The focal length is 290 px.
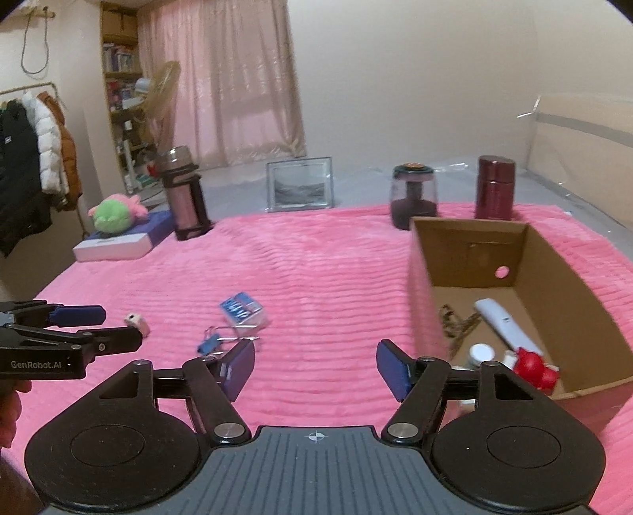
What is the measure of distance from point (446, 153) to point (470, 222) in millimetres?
1117

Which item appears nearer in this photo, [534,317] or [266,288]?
[534,317]

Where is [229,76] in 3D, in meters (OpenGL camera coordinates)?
(-0.645, 1.495, -1.825)

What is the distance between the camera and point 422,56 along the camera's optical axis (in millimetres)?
1081

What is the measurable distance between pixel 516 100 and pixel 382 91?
74.4cm

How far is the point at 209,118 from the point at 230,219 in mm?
1623

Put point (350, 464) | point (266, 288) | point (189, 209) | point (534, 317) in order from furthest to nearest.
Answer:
point (189, 209) > point (266, 288) > point (534, 317) > point (350, 464)

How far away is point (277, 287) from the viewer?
557 millimetres

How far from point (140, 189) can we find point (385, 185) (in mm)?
1770

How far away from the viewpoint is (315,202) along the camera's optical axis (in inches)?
36.50

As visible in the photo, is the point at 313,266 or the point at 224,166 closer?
the point at 313,266

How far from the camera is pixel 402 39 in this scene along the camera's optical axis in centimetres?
105.1

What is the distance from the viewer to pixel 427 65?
3.614ft

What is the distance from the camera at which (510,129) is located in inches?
46.27

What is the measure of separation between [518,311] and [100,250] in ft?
3.678

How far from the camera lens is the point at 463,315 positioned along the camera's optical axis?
1.384ft

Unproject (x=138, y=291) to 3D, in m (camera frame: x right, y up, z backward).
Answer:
(-0.414, -0.042, -0.613)

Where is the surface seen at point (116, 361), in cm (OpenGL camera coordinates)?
(-34.2, -15.2, -41.4)

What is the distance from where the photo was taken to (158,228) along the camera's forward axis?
2.828 ft

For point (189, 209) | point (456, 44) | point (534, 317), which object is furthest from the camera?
point (456, 44)

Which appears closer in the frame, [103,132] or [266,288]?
[266,288]

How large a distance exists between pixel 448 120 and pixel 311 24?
2.715ft

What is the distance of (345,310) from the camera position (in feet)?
1.546
